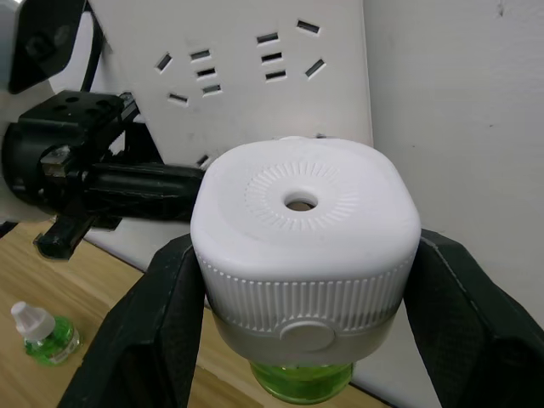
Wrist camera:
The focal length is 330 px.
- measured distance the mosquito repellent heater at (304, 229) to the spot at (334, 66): 62mm
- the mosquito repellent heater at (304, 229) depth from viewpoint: 76mm
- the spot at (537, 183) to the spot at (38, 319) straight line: 406mm
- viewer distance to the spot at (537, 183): 148mm
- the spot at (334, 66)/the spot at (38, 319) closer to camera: The spot at (334, 66)
